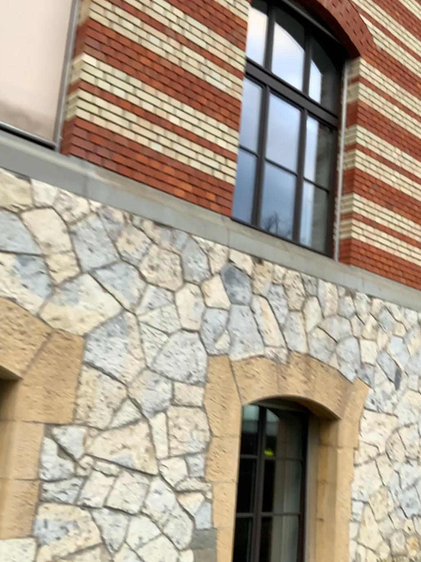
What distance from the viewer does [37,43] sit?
4787mm

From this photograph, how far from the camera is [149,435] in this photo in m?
4.69

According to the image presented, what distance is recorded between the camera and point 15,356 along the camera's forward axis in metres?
4.11

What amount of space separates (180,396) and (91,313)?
93cm

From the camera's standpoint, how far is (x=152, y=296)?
16.0 ft

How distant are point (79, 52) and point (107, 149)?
738mm

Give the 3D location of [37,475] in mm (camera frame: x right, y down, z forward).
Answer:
(-1096, 1229, 4112)

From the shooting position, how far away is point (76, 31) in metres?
4.93

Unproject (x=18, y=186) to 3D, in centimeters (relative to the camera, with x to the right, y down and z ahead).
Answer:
(-123, -60, 425)

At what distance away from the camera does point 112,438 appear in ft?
14.8

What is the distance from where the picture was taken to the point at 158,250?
16.2 feet

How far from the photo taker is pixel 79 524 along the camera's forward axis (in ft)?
14.0

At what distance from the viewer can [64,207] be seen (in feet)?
14.6

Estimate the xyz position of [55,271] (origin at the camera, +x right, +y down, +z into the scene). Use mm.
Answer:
(-1029, -61, 4376)
